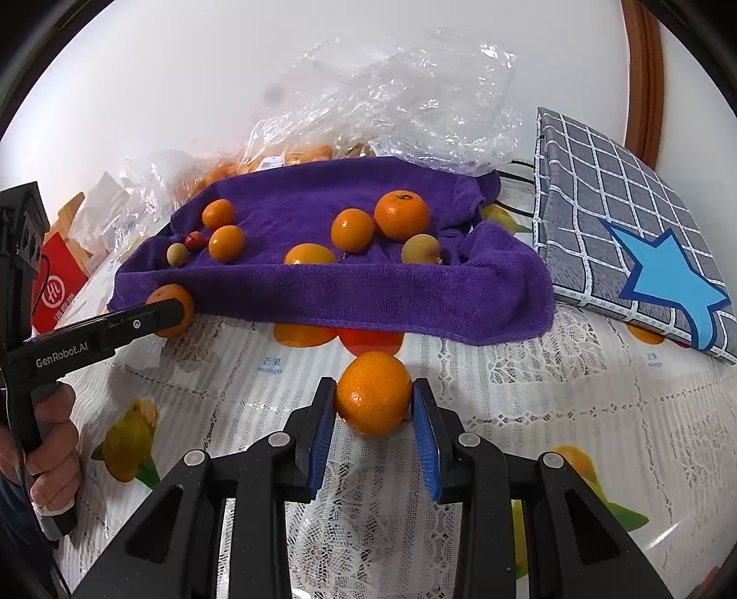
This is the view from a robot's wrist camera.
When shrinking the frame from the right edge only, which survives the crop longest, the smaller orange located at [351, 231] or the oval orange fruit located at [226, 242]?
the oval orange fruit

If a person looks straight into the lens, is the smaller orange located at [351, 231] on their right side relative to the oval orange fruit located at [226, 242]?
no

If you cropped rows off the top of the photo one at a time, which of the smaller orange located at [351, 231] or the large orange located at [374, 387] would disappear first?
the smaller orange

Pulled directly away from the camera, would the smaller orange located at [351, 231] lead the way ahead of the large orange located at [374, 387]?
yes

